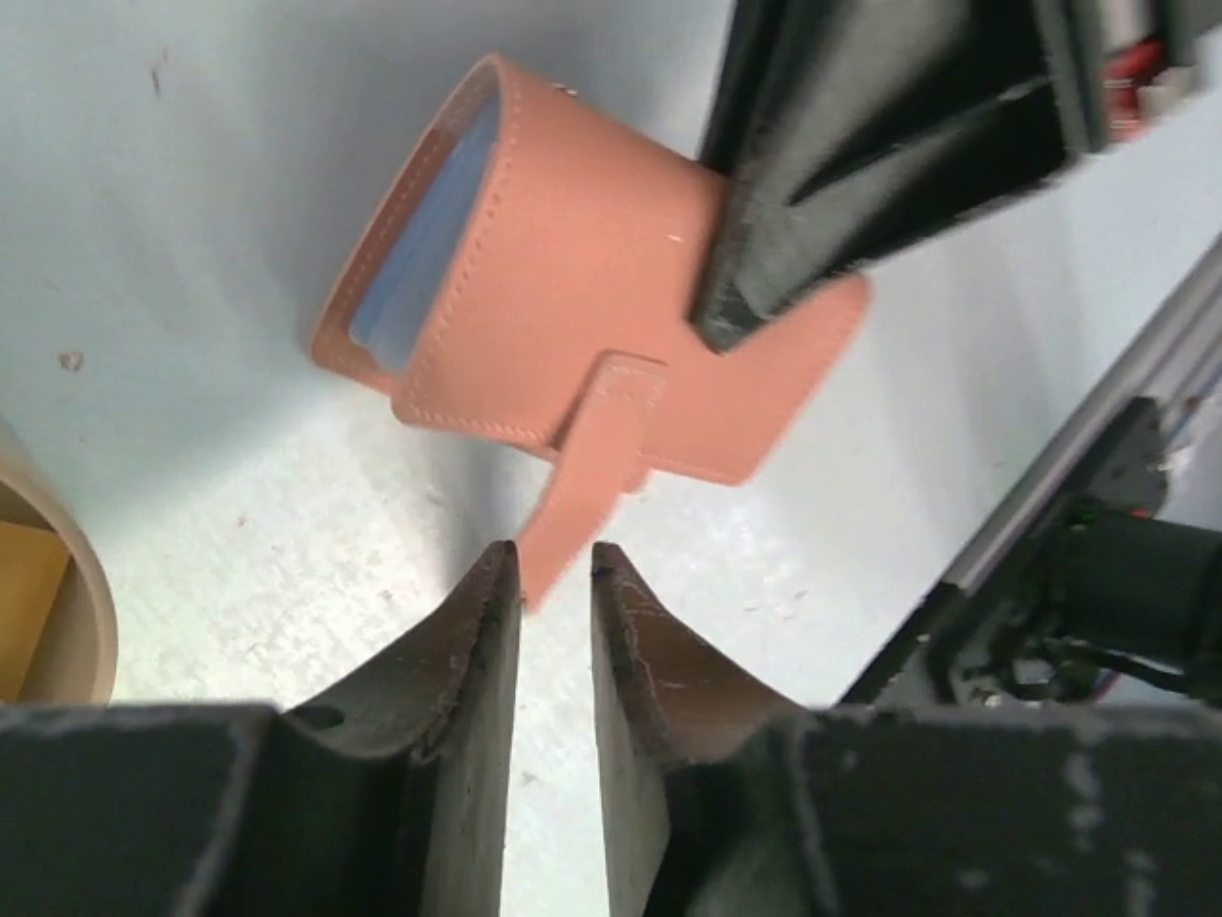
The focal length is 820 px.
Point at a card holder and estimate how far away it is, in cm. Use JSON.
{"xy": [508, 304], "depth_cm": 16.3}
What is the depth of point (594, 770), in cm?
25.3
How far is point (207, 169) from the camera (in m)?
0.167
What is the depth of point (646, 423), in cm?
19.3
